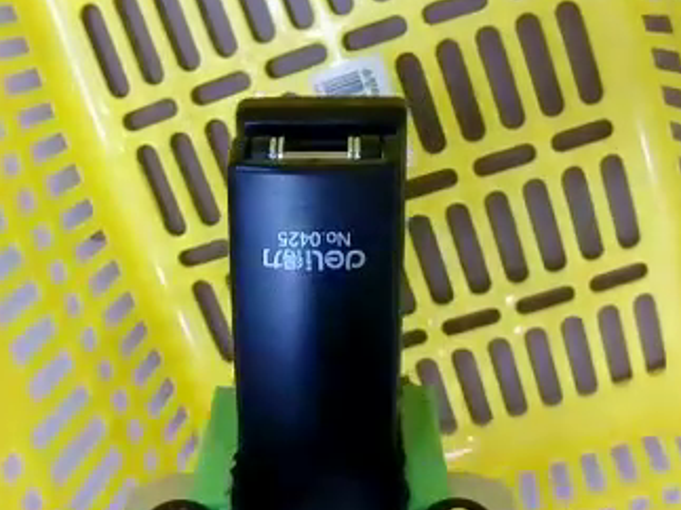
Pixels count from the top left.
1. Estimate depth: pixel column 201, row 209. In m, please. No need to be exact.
0.27 meters
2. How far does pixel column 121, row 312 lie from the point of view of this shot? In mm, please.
257 millimeters
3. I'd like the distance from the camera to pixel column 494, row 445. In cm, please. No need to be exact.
29 centimeters
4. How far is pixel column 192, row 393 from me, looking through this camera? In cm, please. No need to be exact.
29 centimeters
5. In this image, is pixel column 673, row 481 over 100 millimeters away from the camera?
Yes
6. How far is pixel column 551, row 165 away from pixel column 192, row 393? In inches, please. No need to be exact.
6 inches
